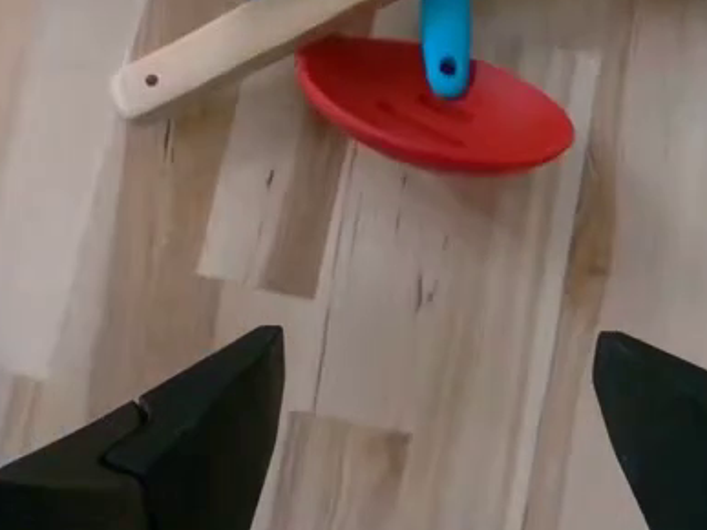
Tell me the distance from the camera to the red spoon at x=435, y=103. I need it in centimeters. Around 21.0 cm
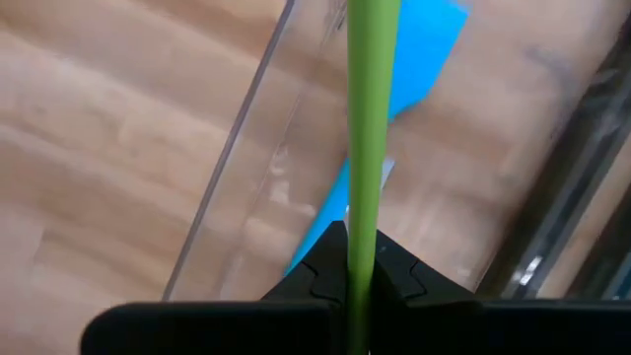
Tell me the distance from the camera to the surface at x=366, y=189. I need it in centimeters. Around 6.5 cm
